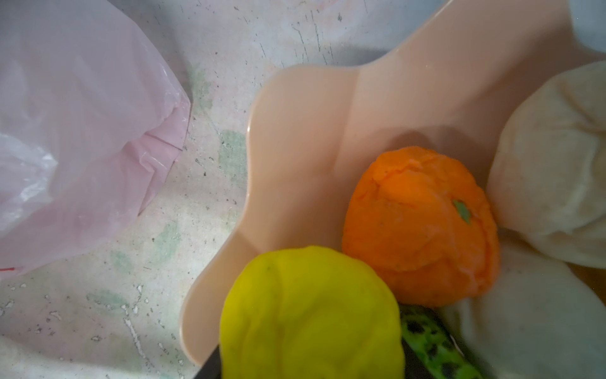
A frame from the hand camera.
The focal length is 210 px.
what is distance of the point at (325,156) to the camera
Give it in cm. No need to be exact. 12 centimetres
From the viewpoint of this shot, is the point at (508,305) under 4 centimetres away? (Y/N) N
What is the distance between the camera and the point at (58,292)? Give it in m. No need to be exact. 0.17 metres
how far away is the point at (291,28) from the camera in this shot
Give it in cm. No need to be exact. 15 centimetres
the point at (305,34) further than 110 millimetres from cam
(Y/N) Y
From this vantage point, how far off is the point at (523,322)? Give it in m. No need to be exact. 0.08 metres
